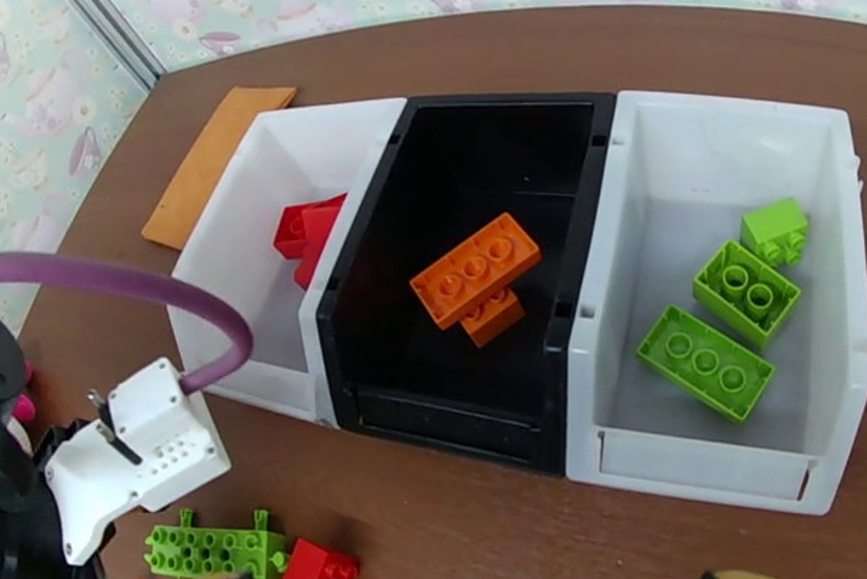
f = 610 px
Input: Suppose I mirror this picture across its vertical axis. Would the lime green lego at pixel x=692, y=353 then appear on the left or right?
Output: left
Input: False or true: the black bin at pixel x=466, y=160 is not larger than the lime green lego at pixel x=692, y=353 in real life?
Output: false
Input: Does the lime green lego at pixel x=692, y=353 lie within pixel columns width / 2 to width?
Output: yes
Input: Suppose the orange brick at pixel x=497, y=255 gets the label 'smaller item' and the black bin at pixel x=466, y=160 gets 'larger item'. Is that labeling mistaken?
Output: no
